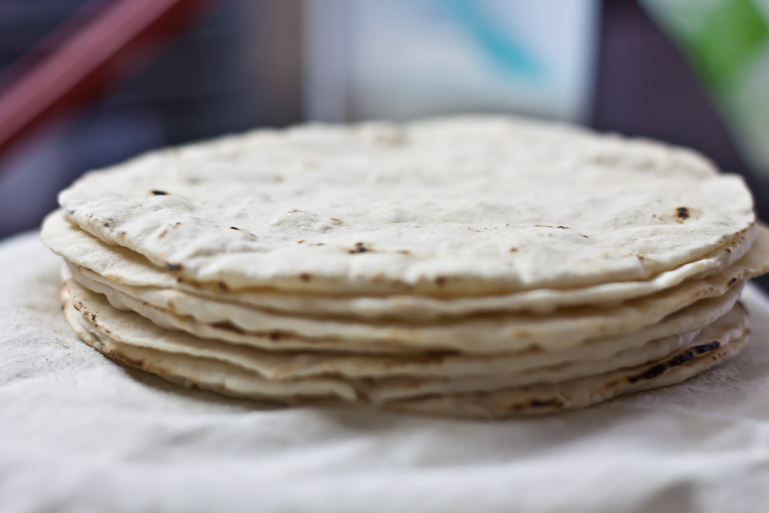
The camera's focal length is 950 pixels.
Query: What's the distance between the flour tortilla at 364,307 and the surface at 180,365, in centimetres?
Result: 6.1 cm
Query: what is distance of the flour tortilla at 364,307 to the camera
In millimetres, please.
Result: 244 mm
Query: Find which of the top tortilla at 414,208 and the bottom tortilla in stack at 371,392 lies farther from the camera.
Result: the top tortilla
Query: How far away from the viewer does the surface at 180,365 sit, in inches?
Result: 10.6 in
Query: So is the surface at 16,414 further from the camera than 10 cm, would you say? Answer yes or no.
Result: yes
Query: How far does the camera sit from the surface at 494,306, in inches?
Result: 9.6 in
